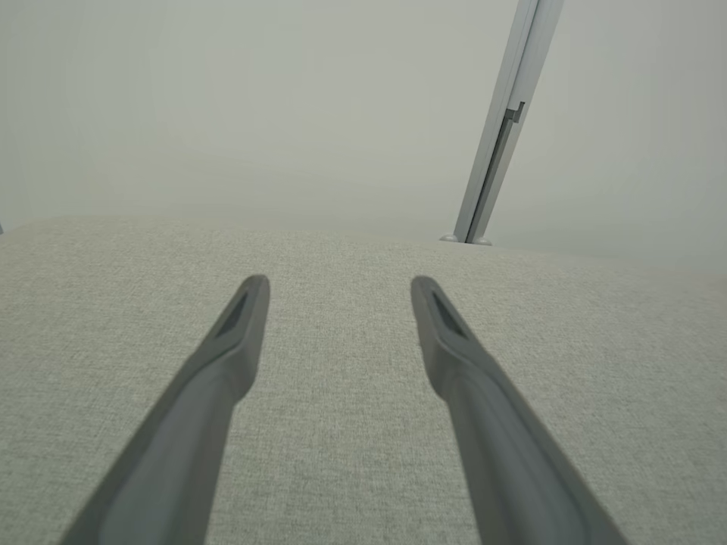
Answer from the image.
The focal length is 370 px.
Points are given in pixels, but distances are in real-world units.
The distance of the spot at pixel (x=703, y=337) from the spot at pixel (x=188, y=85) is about 0.775m.
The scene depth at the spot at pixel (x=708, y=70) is 0.609m.
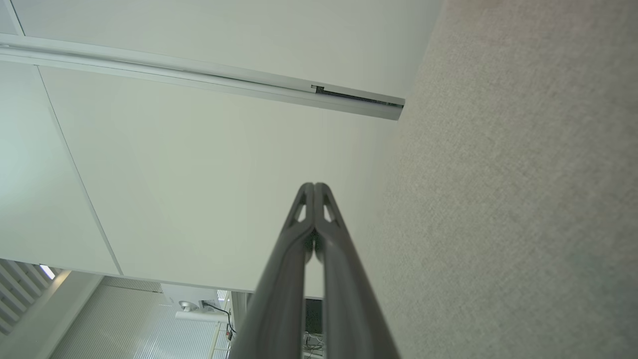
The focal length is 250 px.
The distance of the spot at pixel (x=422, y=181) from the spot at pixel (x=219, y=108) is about 0.610m.
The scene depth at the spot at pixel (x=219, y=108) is 0.689m.
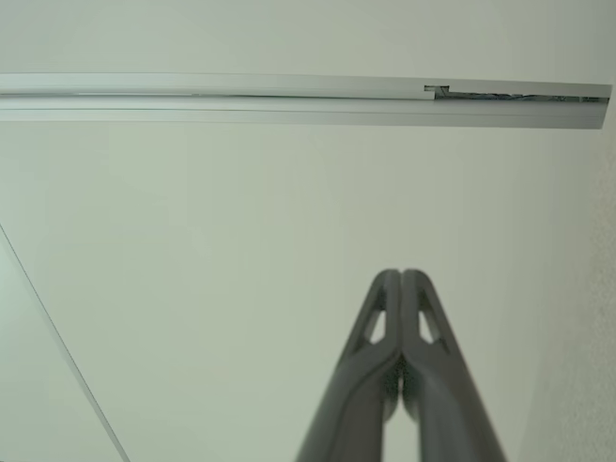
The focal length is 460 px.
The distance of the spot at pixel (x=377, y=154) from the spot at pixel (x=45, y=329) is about 0.808m.
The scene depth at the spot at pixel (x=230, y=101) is 0.733m.
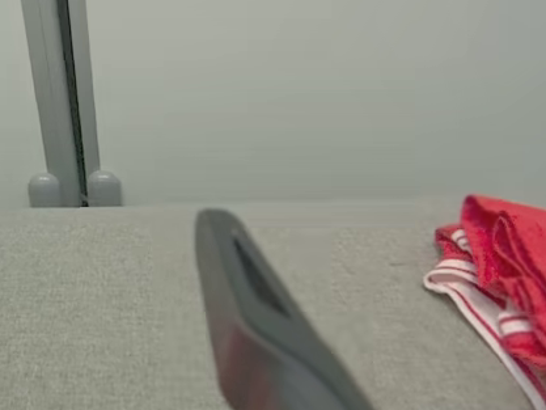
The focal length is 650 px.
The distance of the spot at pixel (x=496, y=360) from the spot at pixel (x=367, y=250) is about 0.099m.
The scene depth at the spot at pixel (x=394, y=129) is 0.753m.
